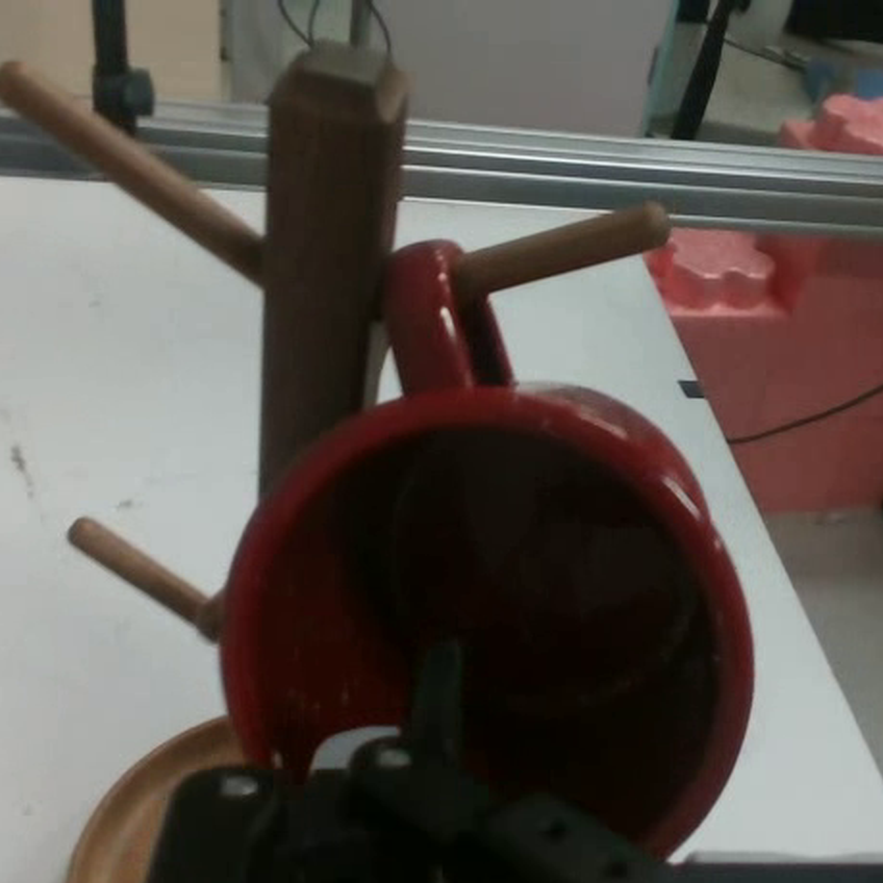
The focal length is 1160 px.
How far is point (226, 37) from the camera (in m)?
1.102
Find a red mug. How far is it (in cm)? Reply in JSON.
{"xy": [487, 510], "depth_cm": 27.6}
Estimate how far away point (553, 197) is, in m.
1.001
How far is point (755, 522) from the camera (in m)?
0.613
